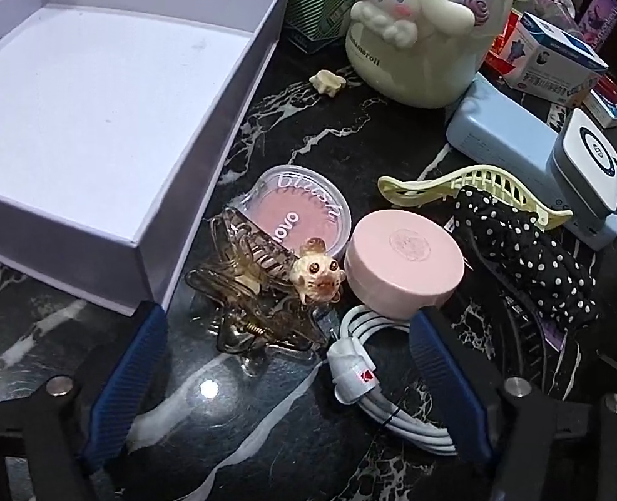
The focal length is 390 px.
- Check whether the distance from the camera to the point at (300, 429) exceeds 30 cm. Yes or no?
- no
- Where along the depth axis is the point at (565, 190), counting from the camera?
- ~20.9 cm
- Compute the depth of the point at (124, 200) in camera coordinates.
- ~16.1 cm
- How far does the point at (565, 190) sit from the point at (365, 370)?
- ~18.5 cm
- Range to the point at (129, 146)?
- ~17.5 cm
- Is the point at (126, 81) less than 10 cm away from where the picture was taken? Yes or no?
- no
